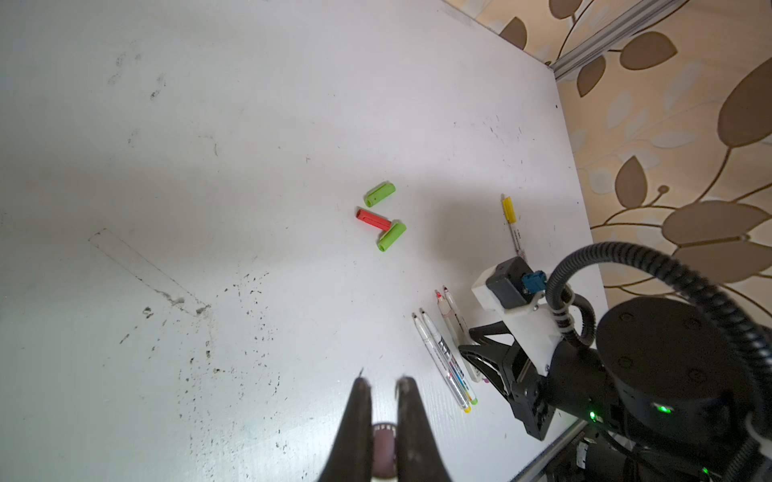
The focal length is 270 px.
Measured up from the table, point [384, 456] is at 18.5 centimetres.
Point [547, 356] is 11.0 centimetres above the table.
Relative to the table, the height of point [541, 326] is 11.7 centimetres.
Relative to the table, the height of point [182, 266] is 0.0 centimetres.
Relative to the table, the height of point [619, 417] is 15.2 centimetres.
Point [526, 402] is 9.6 centimetres above the table.
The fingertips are 16.5 centimetres off the table.
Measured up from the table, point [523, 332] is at 10.5 centimetres.
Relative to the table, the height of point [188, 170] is 0.0 centimetres.
